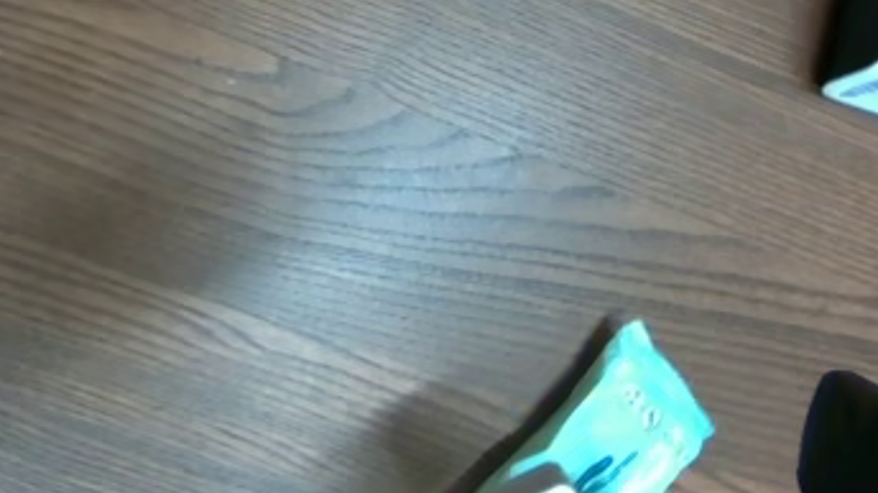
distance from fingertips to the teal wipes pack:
347 mm.
